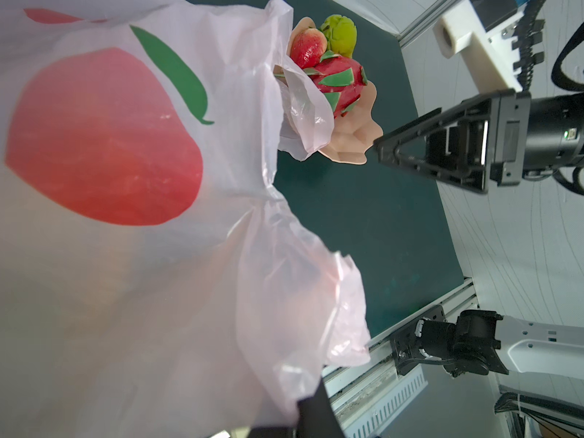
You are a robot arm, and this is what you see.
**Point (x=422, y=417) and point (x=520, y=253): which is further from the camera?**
point (x=520, y=253)

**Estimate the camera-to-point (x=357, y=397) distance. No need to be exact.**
39 cm

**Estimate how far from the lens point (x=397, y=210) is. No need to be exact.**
55 cm

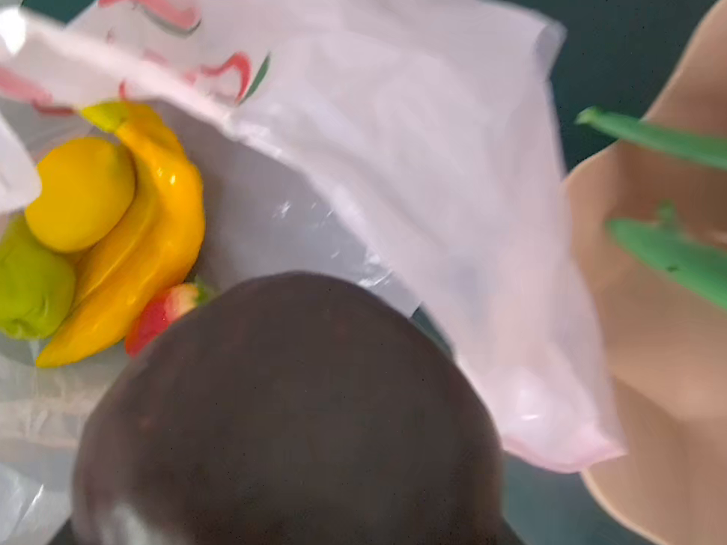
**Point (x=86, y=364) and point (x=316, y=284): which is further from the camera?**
point (x=86, y=364)

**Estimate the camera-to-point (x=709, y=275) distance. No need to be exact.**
20 cm

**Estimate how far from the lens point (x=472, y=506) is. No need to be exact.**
8 cm

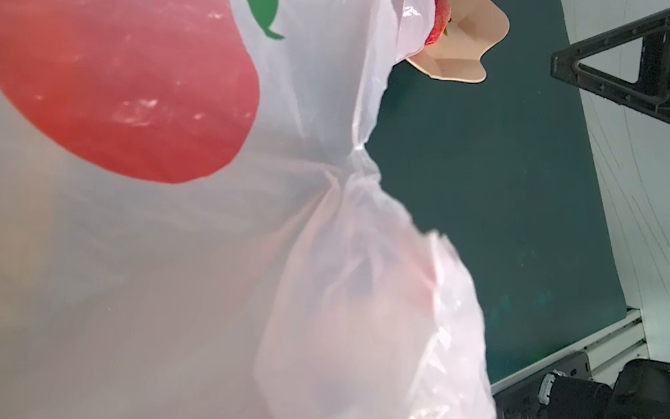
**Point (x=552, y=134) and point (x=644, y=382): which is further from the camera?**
point (x=552, y=134)

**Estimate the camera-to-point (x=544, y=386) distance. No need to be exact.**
52 cm

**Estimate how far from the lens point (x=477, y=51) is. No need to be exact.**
47 cm

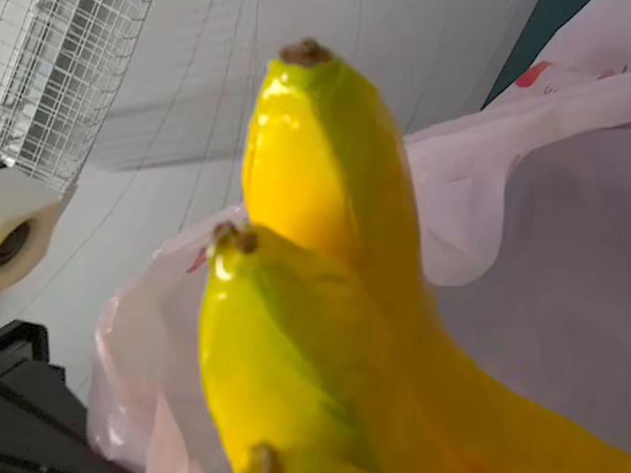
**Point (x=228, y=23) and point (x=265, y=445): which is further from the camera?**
point (x=228, y=23)

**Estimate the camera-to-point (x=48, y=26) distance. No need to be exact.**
58 cm

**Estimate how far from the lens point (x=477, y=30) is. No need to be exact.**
66 cm

